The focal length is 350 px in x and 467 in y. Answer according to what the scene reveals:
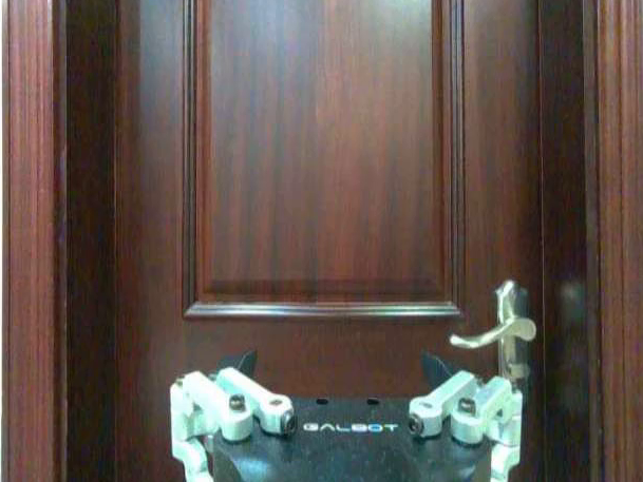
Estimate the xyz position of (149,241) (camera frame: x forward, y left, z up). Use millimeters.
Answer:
(555, 277, 0)

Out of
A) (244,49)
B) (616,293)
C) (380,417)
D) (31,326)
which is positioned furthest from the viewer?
(244,49)

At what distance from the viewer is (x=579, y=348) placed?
429mm

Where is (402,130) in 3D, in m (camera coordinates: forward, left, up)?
(0.526, -0.126, 0.128)

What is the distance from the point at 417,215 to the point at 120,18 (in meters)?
0.530

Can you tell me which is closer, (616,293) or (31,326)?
(616,293)

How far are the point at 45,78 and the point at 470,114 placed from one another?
23.31 inches

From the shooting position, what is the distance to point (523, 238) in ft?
1.659

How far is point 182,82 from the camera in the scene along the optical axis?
0.556m

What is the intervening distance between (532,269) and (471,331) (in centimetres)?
11.2

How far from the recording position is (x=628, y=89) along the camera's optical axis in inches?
15.48

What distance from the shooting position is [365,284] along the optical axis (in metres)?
0.527

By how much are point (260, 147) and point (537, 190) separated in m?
0.423

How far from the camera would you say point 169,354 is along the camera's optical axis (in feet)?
1.800

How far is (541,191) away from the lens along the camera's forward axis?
1.650 ft

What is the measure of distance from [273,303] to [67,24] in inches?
15.93

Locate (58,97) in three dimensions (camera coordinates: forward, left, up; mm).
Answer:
(459, 351, 144)

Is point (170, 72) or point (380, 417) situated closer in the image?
point (380, 417)

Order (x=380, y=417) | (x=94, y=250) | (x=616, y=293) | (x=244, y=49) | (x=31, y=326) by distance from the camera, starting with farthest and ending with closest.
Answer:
(x=244, y=49), (x=94, y=250), (x=31, y=326), (x=616, y=293), (x=380, y=417)

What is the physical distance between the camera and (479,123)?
51.5 centimetres

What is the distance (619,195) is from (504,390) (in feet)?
1.237

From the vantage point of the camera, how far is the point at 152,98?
559mm

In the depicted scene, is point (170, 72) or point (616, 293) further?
point (170, 72)
